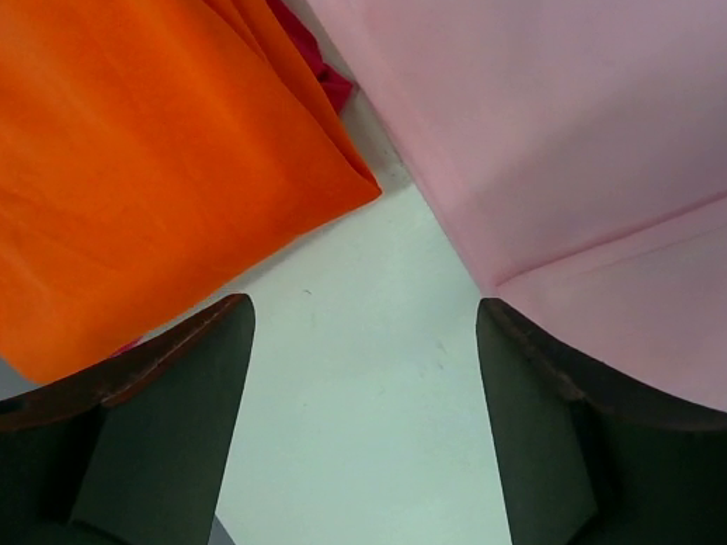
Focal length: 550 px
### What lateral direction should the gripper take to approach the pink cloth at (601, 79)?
Right.

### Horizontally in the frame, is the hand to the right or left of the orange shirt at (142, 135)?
Right.

